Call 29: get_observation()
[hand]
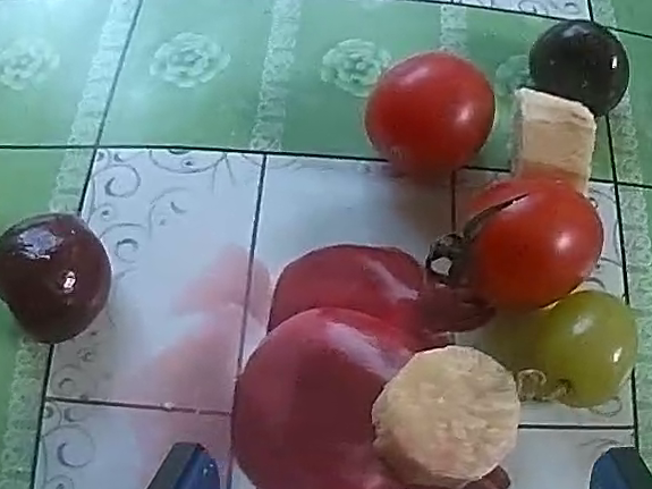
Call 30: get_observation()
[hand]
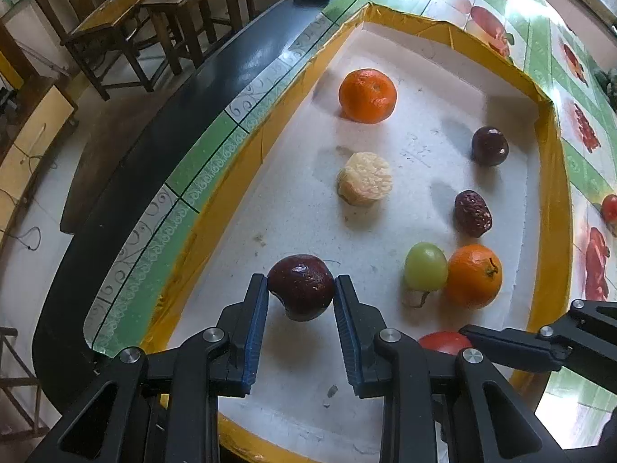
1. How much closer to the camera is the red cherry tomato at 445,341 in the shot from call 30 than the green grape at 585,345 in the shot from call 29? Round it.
2 in
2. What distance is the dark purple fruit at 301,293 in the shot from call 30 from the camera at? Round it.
4 in
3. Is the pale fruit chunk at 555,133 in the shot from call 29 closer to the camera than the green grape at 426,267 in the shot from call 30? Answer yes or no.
no
